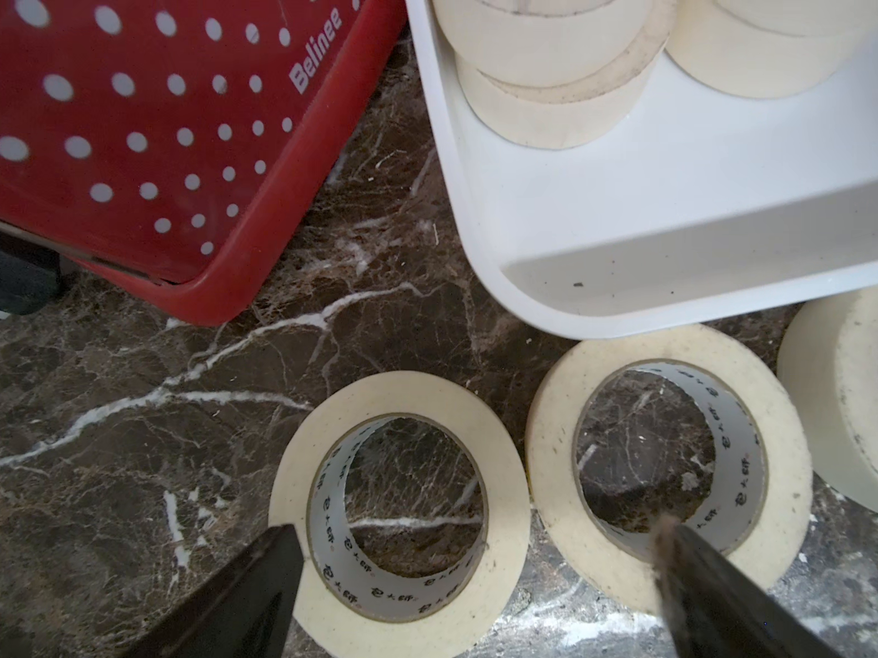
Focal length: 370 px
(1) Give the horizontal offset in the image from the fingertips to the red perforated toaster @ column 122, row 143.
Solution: 12.2 cm left, approximately.
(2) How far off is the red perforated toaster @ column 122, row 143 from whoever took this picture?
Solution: The red perforated toaster @ column 122, row 143 sits about 12.8 cm away.
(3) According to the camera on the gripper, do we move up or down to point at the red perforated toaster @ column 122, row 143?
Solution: Up, toward the red perforated toaster @ column 122, row 143.
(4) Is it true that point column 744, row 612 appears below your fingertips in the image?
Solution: Yes.
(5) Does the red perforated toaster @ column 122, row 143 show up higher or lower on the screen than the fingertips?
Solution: The red perforated toaster @ column 122, row 143 is higher in the image.
